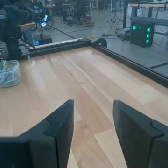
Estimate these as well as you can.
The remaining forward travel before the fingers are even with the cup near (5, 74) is 33 cm.
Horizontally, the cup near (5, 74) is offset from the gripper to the left.
